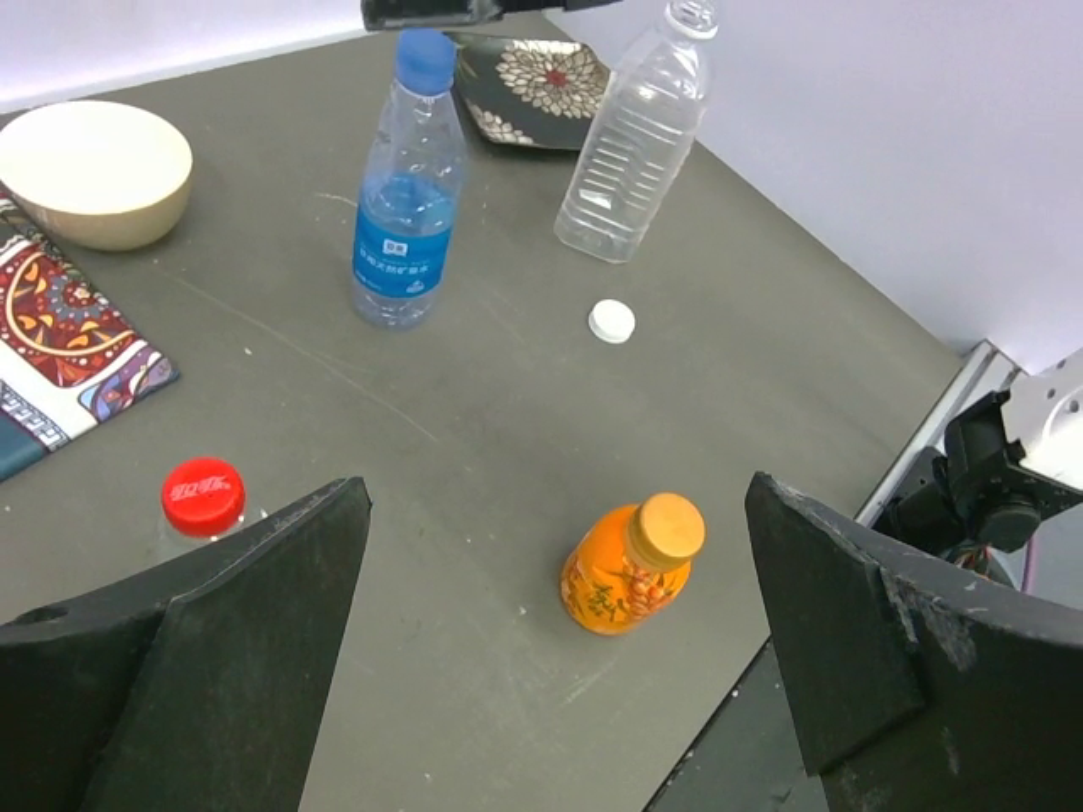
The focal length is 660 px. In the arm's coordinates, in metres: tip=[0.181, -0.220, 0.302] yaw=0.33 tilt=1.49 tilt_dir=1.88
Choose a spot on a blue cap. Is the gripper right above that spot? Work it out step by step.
Blue cap: pixel (427, 51)
Going straight down, the gripper lands at: (419, 720)
Gap right in the image ≈ -0.055 m
Gap up in the image ≈ 0.289 m
Image right, in the arm's axes = (cos(yaw), sin(yaw)) = (cos(0.33), sin(0.33)) = (0.946, 0.324)
Image up, in the arm's axes = (-sin(yaw), cos(yaw)) = (-0.324, 0.946)
Move = gap right · image right + gap up · image up = -0.055 · (0.946, 0.324) + 0.289 · (-0.324, 0.946) = (-0.146, 0.256) m
New position = tip + move = (0.181, -0.220) + (-0.146, 0.256) = (0.035, 0.036) m
Distance to move = √((-0.146)² + 0.256²) = 0.295 m
Lined up (within 0.02 m)? 0.295 ≥ 0.02, so no
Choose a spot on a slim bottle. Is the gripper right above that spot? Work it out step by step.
Slim bottle: pixel (630, 567)
Going straight down, the gripper lands at: (419, 720)
Gap right in the image ≈ 0.100 m
Gap up in the image ≈ 0.070 m
Image right, in the arm's axes = (cos(yaw), sin(yaw)) = (cos(0.33), sin(0.33)) = (0.946, 0.324)
Image up, in the arm's axes = (-sin(yaw), cos(yaw)) = (-0.324, 0.946)
Move = gap right · image right + gap up · image up = 0.100 · (0.946, 0.324) + 0.070 · (-0.324, 0.946) = (0.072, 0.099) m
New position = tip + move = (0.181, -0.220) + (0.072, 0.099) = (0.253, -0.121) m
Distance to move = √(0.072² + 0.099²) = 0.122 m
Lined up (within 0.02 m)? 0.122 ≥ 0.02, so no
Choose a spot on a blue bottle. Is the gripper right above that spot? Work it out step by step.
Blue bottle: pixel (415, 173)
Going straight down, the gripper lands at: (419, 720)
Gap right in the image ≈ -0.053 m
Gap up in the image ≈ 0.277 m
Image right, in the arm's axes = (cos(yaw), sin(yaw)) = (cos(0.33), sin(0.33)) = (0.946, 0.324)
Image up, in the arm's axes = (-sin(yaw), cos(yaw)) = (-0.324, 0.946)
Move = gap right · image right + gap up · image up = -0.053 · (0.946, 0.324) + 0.277 · (-0.324, 0.946) = (-0.140, 0.245) m
New position = tip + move = (0.181, -0.220) + (-0.140, 0.245) = (0.041, 0.025) m
Distance to move = √((-0.140)² + 0.245²) = 0.282 m
Lined up (within 0.02 m)? 0.282 ≥ 0.02, so no
